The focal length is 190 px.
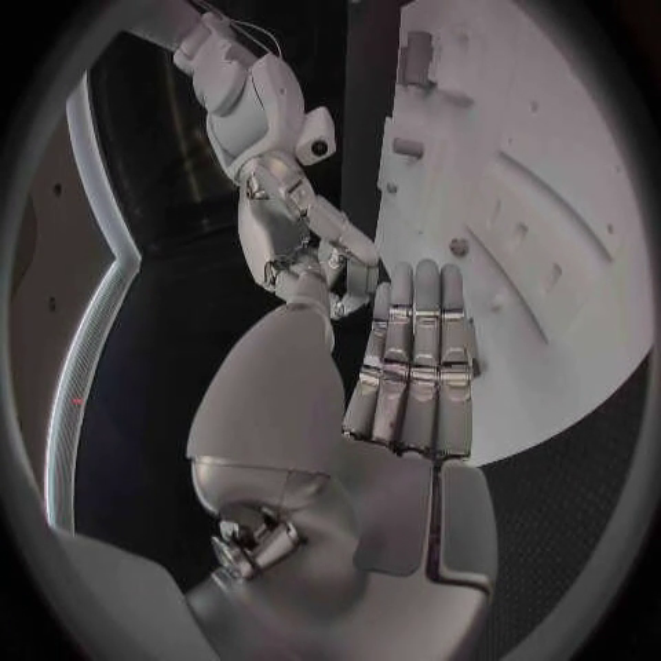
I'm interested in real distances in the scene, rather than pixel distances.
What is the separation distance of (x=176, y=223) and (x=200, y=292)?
0.861m

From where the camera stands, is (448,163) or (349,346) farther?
(349,346)

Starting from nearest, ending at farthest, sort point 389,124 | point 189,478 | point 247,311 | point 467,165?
point 467,165 < point 389,124 < point 189,478 < point 247,311

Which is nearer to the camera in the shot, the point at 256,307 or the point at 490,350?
the point at 490,350

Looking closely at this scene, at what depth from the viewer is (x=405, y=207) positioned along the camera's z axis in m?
0.238

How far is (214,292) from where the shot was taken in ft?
3.381

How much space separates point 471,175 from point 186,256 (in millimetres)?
1823

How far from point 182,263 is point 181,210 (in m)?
0.433

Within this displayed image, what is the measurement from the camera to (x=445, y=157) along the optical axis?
14.9cm

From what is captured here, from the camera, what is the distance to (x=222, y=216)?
138.0 cm

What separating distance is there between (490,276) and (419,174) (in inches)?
5.31

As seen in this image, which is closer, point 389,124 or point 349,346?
point 389,124

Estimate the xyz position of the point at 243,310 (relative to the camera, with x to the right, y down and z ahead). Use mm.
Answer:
(-486, -86, 952)

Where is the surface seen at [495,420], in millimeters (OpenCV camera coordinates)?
(160, 71, 135)

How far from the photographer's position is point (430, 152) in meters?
0.159

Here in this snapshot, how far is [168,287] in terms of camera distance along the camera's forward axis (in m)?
1.074

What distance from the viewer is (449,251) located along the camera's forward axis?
0.587 feet

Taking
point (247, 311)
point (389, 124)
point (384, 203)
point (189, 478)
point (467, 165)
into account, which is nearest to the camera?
point (467, 165)

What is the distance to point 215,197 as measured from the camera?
4.135 ft

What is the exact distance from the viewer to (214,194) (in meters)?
1.242

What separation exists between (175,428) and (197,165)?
4.982 ft

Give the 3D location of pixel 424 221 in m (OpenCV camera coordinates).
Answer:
(0.120, -0.114, 0.211)

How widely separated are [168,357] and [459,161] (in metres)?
1.232
